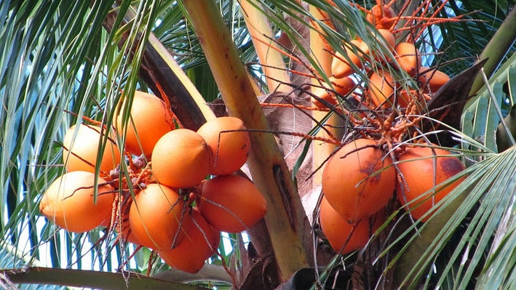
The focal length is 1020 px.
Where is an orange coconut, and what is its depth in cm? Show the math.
Pixel: (358, 179)
Edge pixels: (348, 222), (368, 139)
Size in pixels = sqrt((368 - 348)**2 + (222 - 139)**2) = 85 px
True size ~ 20.4 cm
Distance = focal length * true size / size in pixels = 1020 * 20.4 / 85 = 244.8 cm
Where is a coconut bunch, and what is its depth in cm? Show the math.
Pixel: (382, 138)
Edge pixels: (362, 247), (391, 9)
Size in pixels = sqrt((391 - 362)**2 + (247 - 9)**2) = 240 px
True size ~ 59.0 cm
Distance = focal length * true size / size in pixels = 1020 * 59.0 / 240 = 250.8 cm
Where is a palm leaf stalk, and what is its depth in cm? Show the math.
Pixel: (322, 115)
Edge pixels: (319, 9), (319, 185)
Size in pixels = 185 - 9 = 176 px
True size ~ 53.3 cm
Distance = focal length * true size / size in pixels = 1020 * 53.3 / 176 = 308.9 cm
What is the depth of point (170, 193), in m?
2.50
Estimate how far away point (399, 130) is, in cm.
253.2
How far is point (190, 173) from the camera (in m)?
2.47
